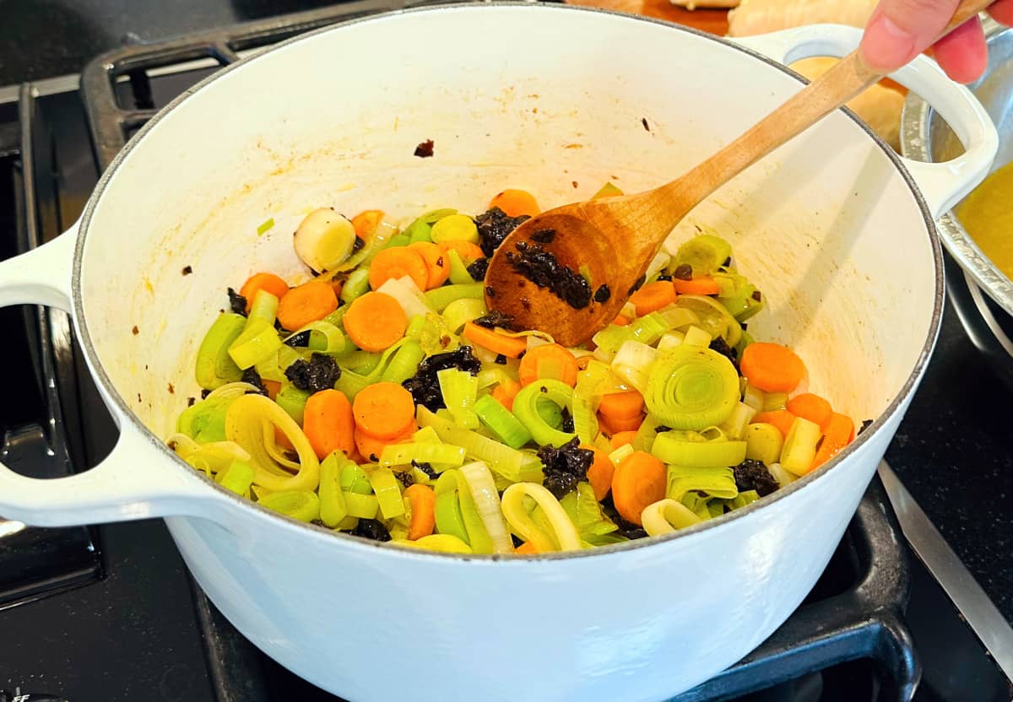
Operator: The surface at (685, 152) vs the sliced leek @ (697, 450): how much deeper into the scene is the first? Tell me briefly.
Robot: by 7.0cm
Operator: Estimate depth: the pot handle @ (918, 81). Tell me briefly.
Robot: I'd say 41.4cm.
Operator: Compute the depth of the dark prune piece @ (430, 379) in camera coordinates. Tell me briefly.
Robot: Approximately 45.9cm.
